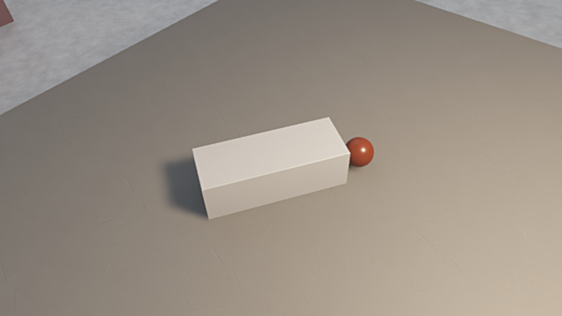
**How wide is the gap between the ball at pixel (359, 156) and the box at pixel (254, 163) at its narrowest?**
0.9 centimeters

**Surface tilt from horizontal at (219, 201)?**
90°

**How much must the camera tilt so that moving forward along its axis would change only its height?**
43°

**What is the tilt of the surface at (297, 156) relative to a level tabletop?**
0°

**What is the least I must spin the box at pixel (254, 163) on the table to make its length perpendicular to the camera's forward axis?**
17°

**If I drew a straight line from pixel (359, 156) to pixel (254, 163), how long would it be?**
14.8 centimeters

